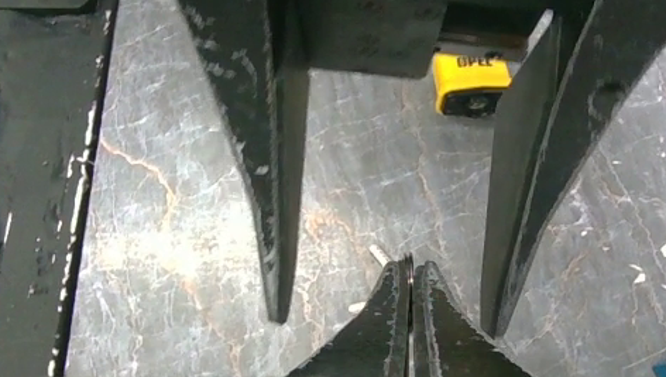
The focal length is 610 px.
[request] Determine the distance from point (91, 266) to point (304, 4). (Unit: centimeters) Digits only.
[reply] 26.7
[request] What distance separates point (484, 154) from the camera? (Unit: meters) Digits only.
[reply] 0.378
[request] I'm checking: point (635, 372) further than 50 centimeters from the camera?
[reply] Nope
